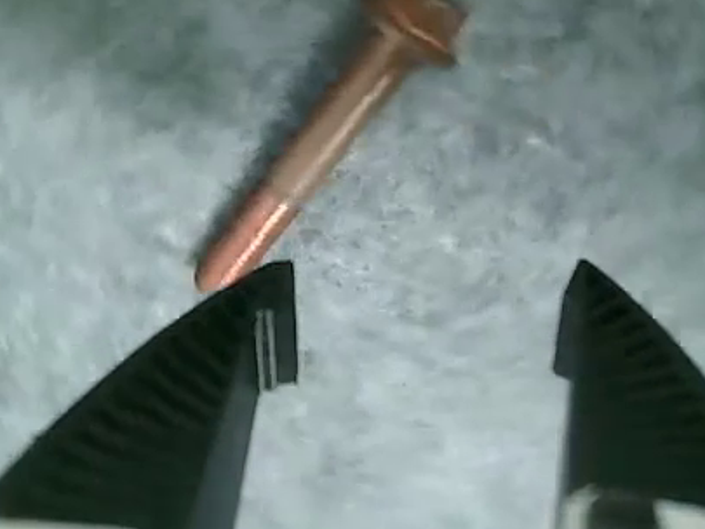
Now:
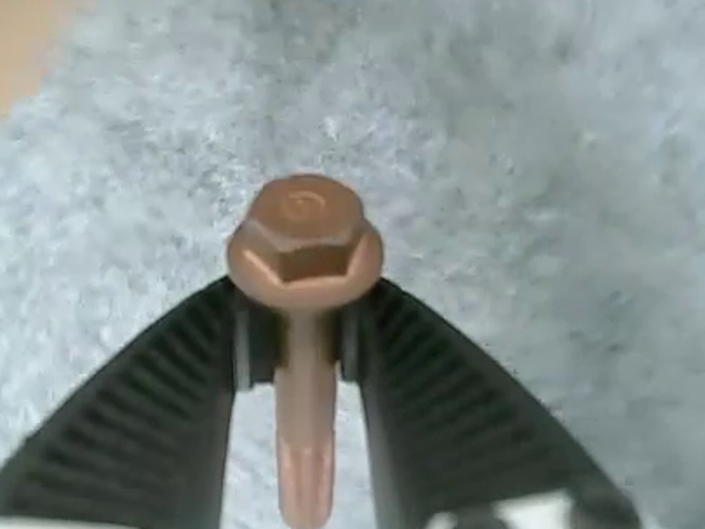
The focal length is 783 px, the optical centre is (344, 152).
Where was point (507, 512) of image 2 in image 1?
on the gripper
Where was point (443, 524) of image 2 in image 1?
on the gripper
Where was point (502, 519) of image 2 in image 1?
on the gripper
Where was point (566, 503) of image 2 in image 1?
on the gripper
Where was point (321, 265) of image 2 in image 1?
moved
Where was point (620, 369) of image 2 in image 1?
out of view
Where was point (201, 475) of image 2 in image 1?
on the gripper
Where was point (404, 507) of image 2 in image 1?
on the gripper
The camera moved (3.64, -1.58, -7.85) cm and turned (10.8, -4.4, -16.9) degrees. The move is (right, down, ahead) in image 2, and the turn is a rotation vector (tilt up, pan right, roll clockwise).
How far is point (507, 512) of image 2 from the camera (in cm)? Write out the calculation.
Match in image 1: it moves with the camera, so can't triangulate
Depth by eye ~ 7.8 cm
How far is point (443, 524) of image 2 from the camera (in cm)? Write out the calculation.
Match in image 1: it moves with the camera, so can't triangulate
Depth by eye ~ 7.6 cm
